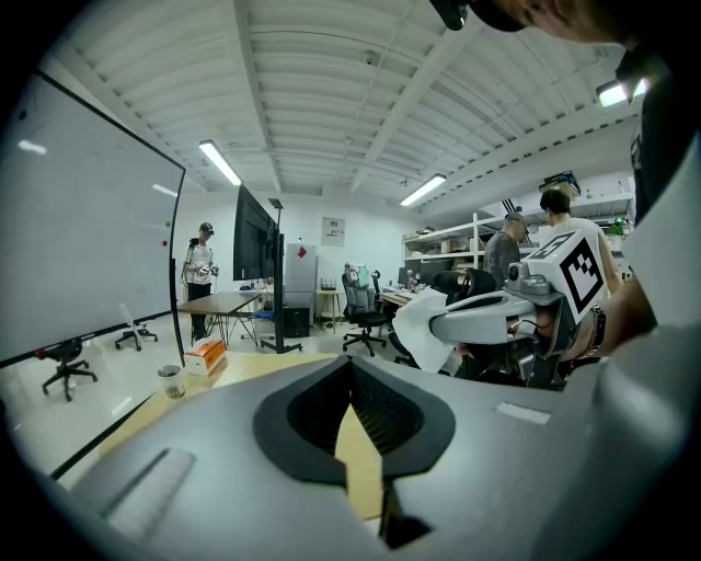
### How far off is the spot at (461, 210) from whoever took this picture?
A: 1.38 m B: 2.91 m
B

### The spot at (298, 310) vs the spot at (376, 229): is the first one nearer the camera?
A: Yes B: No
A

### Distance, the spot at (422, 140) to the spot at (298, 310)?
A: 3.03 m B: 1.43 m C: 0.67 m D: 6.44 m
A

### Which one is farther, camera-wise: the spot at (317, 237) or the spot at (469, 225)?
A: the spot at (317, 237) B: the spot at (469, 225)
A

